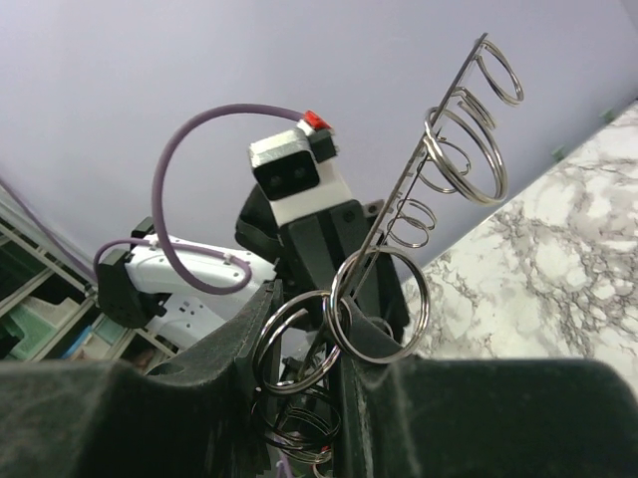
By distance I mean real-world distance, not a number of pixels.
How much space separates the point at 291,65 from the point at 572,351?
0.60 meters

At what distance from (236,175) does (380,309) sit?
1.852 ft

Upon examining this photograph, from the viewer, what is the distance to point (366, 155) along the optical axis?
74.7 centimetres

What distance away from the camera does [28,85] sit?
67.0cm

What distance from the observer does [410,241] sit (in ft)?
2.70

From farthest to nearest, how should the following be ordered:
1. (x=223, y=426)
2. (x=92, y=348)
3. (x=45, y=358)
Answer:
(x=92, y=348)
(x=45, y=358)
(x=223, y=426)

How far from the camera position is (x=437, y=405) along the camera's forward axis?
31 mm

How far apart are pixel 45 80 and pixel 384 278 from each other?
0.72 m

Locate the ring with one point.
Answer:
(429,149)

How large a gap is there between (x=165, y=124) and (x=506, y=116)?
2.053 ft

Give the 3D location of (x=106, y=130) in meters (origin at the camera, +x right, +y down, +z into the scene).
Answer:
(-0.395, -0.203, 0.708)

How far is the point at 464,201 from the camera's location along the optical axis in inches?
30.77

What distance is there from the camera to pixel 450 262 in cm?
72.3

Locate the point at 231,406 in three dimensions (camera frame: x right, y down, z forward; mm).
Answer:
(-17, 31, 72)

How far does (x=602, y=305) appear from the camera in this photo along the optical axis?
0.44m

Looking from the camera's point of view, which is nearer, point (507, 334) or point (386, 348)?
point (386, 348)

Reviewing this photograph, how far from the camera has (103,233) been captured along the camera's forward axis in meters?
0.80

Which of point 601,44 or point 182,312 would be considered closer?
point 182,312
